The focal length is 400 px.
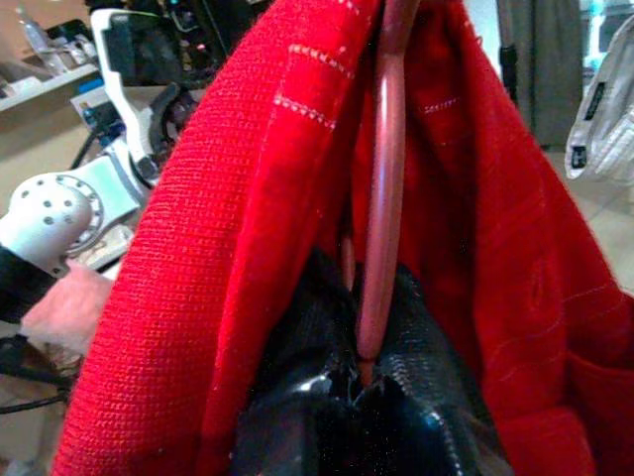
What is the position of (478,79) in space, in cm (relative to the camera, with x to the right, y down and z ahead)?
(3.3, -3.1, 8.1)

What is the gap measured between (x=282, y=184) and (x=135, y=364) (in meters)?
0.035

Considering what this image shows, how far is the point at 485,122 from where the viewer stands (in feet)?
0.277

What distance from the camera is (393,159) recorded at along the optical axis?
0.063 meters

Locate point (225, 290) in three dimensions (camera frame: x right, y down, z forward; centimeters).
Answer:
(-1.4, 0.9, 6.1)

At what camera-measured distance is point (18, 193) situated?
0.887 ft

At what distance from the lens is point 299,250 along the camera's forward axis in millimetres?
65

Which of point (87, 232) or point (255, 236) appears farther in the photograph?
point (87, 232)

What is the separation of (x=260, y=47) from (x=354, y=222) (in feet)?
0.136

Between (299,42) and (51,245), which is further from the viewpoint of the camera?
(51,245)

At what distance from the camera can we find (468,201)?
0.092m

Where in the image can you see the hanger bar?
[381, 199]

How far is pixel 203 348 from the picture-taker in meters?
0.060

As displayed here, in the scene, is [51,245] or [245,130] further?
[51,245]

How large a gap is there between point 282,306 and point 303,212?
0.051ft

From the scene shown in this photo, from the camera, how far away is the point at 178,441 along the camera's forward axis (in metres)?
0.062

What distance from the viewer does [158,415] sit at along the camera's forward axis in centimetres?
6.0
